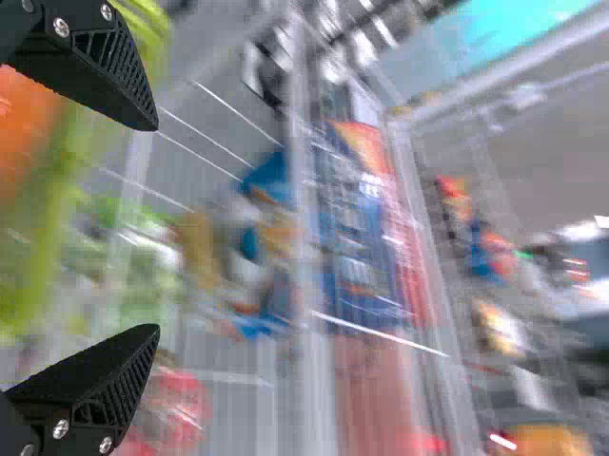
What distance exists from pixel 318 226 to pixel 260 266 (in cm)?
8.2

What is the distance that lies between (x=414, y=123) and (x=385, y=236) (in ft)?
0.69

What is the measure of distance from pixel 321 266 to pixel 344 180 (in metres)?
0.11

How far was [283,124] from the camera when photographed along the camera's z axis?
2185 mm

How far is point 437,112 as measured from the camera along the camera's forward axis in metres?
0.54

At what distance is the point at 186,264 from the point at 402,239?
0.27 m

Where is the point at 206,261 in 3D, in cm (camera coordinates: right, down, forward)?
(-12.6, 4.5, 46.5)

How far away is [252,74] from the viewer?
7.014 feet

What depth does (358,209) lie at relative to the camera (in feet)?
1.44

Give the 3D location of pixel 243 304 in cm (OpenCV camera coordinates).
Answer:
(-7.6, 9.1, 43.3)

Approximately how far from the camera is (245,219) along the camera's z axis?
464 mm

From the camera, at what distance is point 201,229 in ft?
1.59

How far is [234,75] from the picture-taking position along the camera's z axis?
2032 mm

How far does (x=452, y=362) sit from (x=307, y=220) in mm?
270

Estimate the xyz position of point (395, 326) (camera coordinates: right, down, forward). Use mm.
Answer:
(95, 111, 412)

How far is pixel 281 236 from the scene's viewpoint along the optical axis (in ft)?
1.45

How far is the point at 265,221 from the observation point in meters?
0.46

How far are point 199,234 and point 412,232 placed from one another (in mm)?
274
